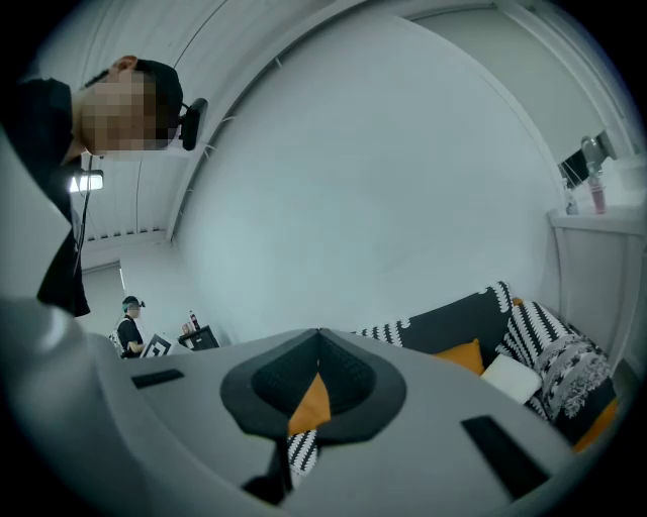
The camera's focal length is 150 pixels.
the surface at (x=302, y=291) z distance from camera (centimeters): 97
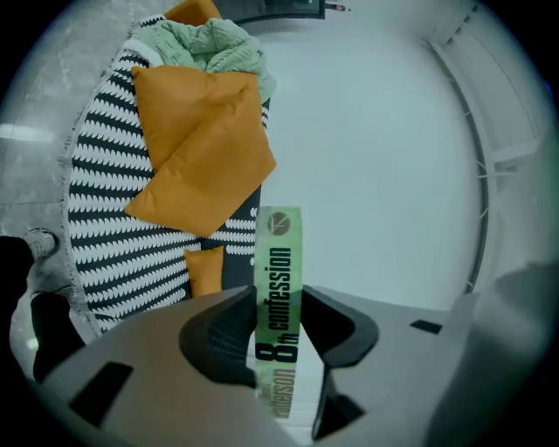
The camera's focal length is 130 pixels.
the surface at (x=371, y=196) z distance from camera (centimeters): 39
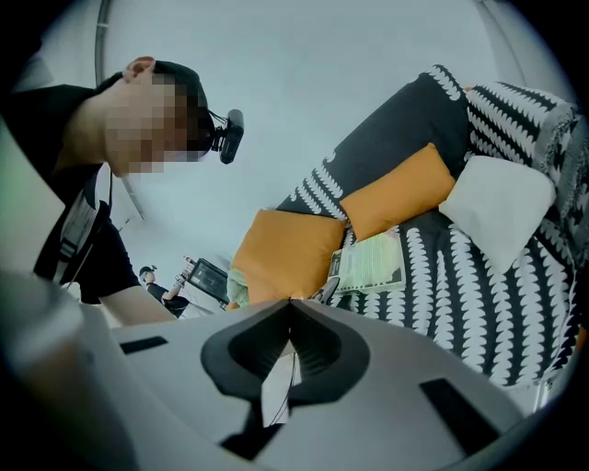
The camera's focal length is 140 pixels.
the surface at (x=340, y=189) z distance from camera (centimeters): 52
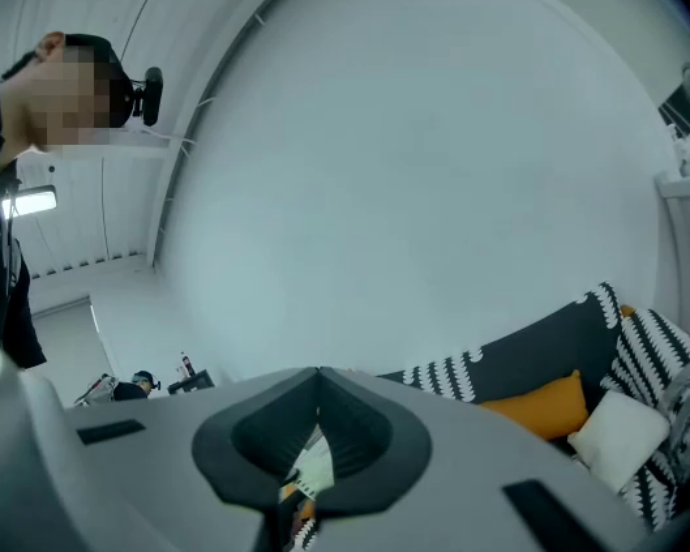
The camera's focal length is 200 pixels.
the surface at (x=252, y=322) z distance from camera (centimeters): 113
